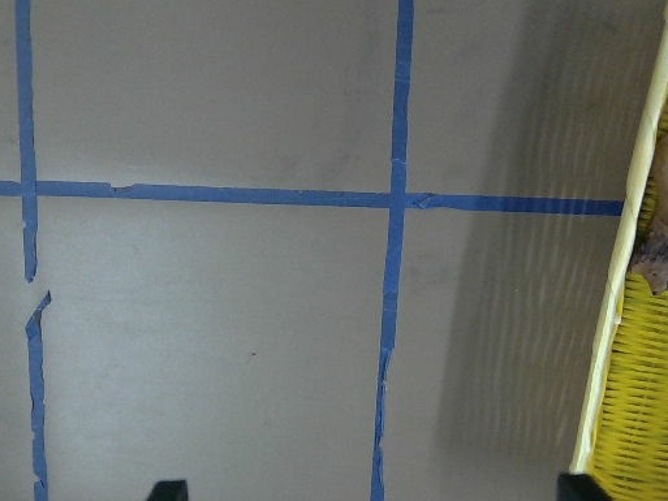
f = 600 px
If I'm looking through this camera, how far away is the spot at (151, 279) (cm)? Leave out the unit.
40.9
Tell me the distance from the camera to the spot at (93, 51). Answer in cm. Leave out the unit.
38.9
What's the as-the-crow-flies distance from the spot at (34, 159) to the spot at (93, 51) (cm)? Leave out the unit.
8.1
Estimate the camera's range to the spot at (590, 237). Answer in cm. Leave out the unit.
40.9
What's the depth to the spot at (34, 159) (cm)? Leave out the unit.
39.8
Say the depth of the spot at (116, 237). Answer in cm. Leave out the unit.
40.5
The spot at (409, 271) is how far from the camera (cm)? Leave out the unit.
41.0
